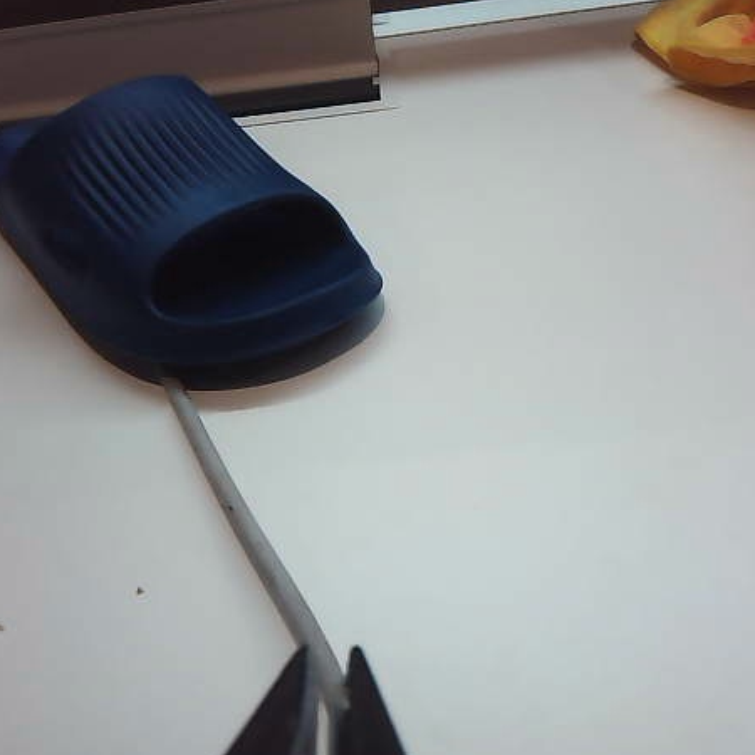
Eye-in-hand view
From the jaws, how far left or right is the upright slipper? It's 8.4 centimetres left.
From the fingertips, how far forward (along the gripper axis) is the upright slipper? Around 22.9 centimetres to go.
